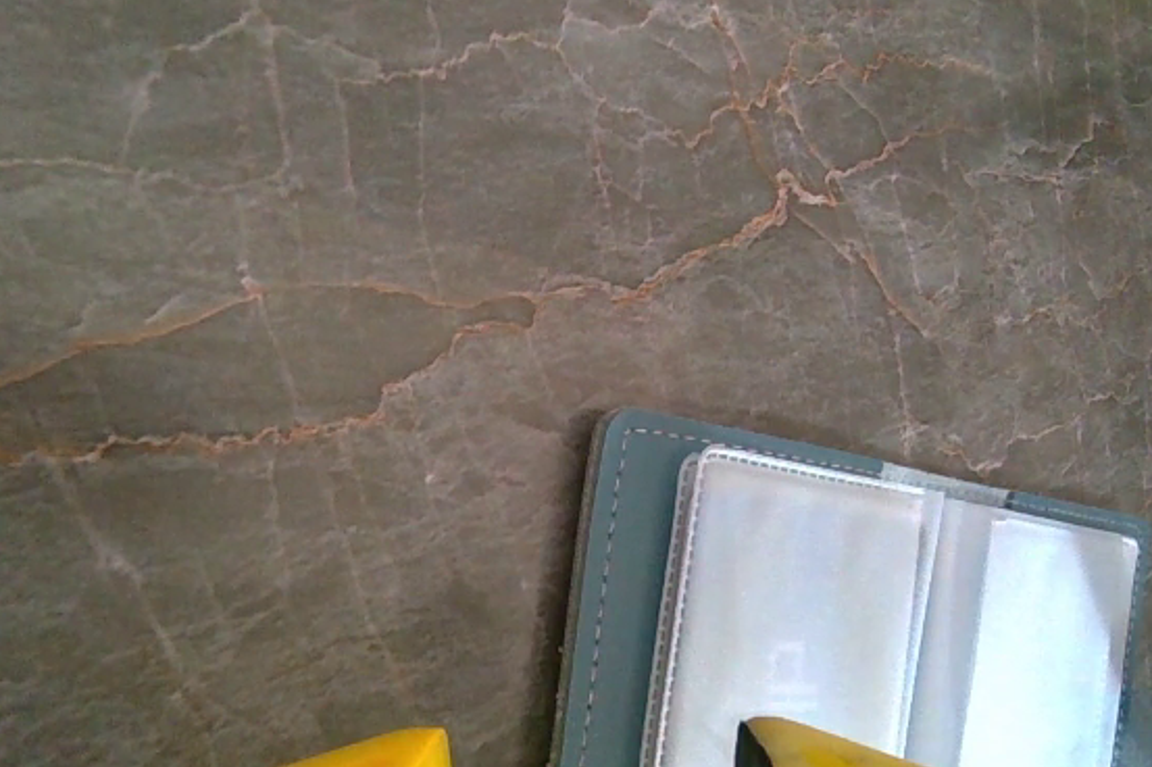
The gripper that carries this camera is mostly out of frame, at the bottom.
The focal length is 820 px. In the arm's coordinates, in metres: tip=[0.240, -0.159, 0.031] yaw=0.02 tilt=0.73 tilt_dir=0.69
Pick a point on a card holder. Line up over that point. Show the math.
Card holder: at (621, 647)
Where the gripper would land: (499, 714)
Error right in the image ≈ 0.017 m
Error up in the image ≈ 0.009 m
Image right, in the arm's axes = (cos(yaw), sin(yaw)) = (cos(0.02), sin(0.02)) = (1.000, 0.020)
Image up, in the arm's axes = (-sin(yaw), cos(yaw)) = (-0.020, 1.000)
Move = error right × image right + error up × image up = 0.017 × (1.000, 0.020) + 0.009 × (-0.020, 1.000) = (0.017, 0.009) m
Goal = tip + move = (0.240, -0.159) + (0.017, 0.009) = (0.257, -0.150) m
Length of the move = √(0.017² + 0.009²) = 0.019 m
Already lined up (within 0.02 m)? 0.019 < 0.02, so yes
